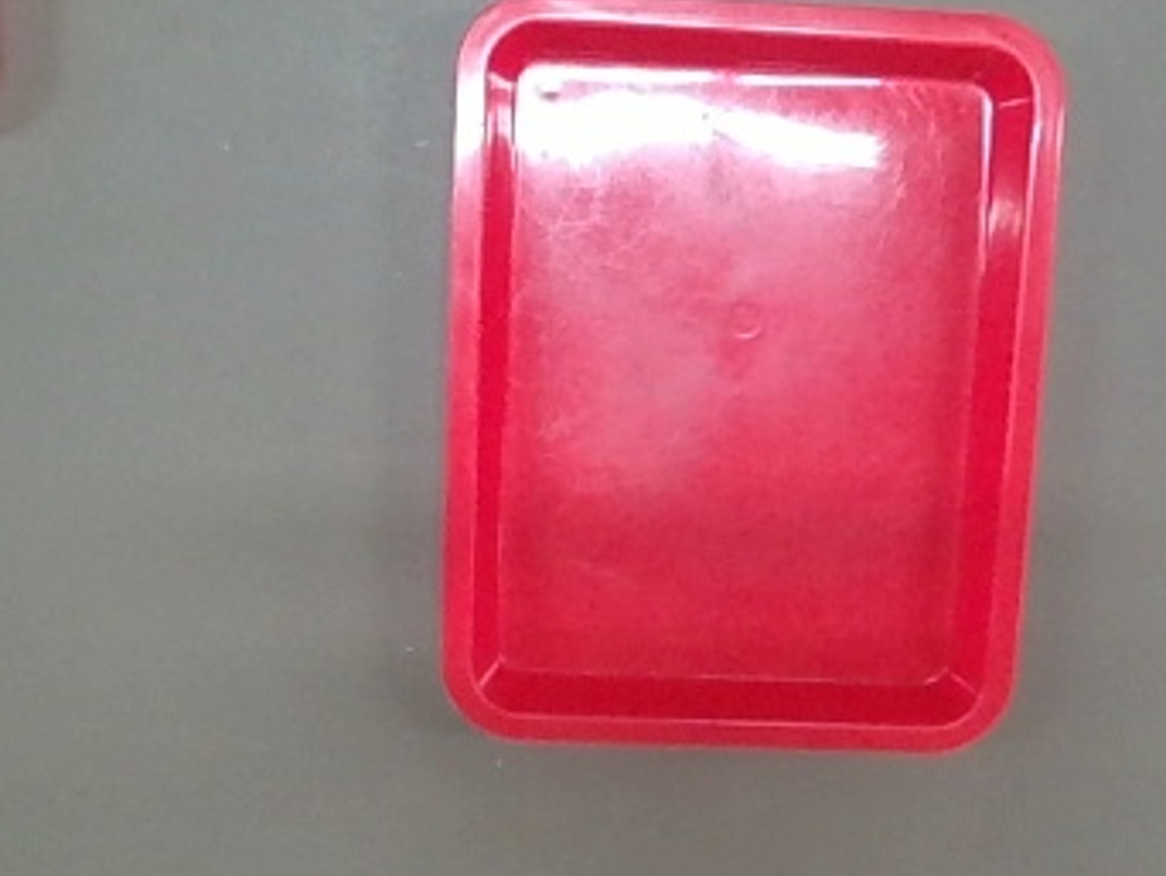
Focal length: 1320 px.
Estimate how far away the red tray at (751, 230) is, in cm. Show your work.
Physical size ≈ 32.7 cm
Edges: (730, 741), (765, 6)
Apparent size = √((765 - 730)² + (741 - 6)²) = 736 px
Distance = focal length · physical size / apparent size = 1320 · 32.7 / 736 = 58.6 cm
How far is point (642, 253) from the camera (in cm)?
60.4
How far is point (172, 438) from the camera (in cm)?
61.4
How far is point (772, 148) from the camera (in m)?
0.60
